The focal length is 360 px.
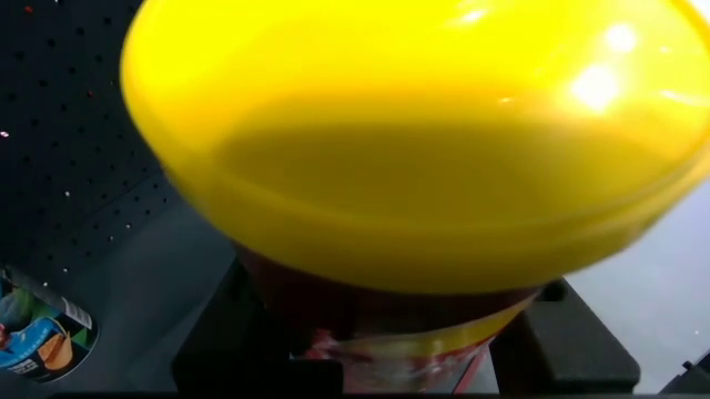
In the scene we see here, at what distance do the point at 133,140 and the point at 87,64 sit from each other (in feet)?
0.28

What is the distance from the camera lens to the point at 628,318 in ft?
1.41

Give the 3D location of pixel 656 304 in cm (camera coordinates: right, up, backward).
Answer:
(36.0, -11.5, -43.8)

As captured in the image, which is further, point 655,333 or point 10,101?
point 655,333

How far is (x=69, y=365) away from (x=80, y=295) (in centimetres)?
8.9

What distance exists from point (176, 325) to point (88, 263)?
0.16 meters

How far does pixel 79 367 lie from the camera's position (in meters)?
0.33

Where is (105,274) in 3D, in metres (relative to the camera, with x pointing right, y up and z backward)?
(-0.282, -0.074, -0.404)

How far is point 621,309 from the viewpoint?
432 millimetres

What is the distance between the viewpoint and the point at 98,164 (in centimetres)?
38.7

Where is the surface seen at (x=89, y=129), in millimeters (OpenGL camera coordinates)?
(-274, 82, -367)

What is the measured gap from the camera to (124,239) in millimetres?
435

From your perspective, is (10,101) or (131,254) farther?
(131,254)

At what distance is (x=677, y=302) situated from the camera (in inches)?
17.28

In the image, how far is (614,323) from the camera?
1.395ft

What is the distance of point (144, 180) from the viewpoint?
1.409 feet

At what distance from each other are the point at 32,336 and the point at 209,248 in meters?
0.16

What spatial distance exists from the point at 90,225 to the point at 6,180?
0.09 metres

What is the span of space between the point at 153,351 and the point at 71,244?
0.17 meters

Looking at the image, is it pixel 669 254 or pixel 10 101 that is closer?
pixel 10 101

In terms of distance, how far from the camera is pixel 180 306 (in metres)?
0.36
